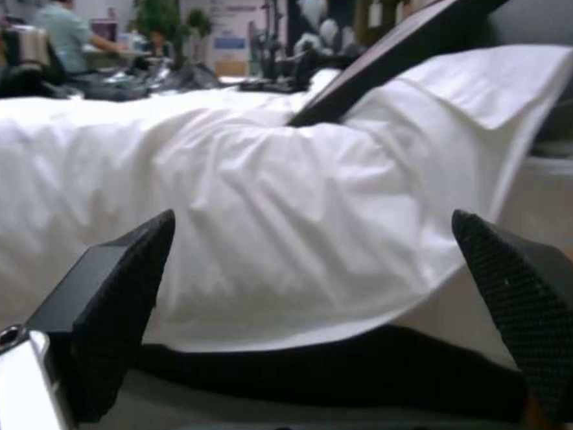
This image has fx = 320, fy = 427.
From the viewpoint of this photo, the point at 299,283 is 0.338m away.
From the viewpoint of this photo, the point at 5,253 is 0.392m away.
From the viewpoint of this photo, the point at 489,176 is 0.304m away.
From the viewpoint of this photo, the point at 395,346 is 0.466m away.
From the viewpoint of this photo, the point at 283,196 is 0.340m away.
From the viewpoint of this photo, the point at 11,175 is 0.388m away.
